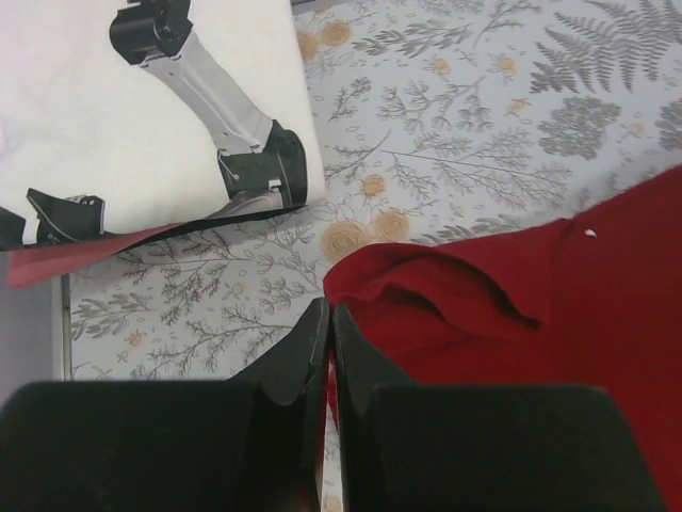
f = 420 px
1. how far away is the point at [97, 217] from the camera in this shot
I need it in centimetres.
The distance between the lens and the point at [97, 217] is 26.6 cm.
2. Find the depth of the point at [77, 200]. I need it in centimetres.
From the lens, the point at [77, 200] is about 26.6 cm away.
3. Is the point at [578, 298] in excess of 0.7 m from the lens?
No.
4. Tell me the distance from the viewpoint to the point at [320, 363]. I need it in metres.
The point at [320, 363] lies at roughly 0.091 m from the camera.
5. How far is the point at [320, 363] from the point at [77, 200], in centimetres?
In the real scene, the point at [320, 363] and the point at [77, 200] are separated by 24.6 cm, point to point.
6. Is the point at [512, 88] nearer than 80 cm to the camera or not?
Yes.
